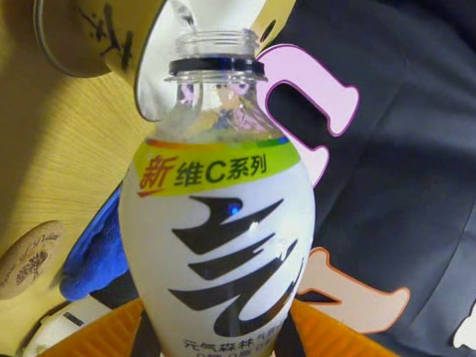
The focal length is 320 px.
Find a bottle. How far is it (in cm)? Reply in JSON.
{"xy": [216, 210], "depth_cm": 7.9}
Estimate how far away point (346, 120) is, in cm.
74.2
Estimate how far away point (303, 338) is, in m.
0.097
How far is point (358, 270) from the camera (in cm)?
62.5
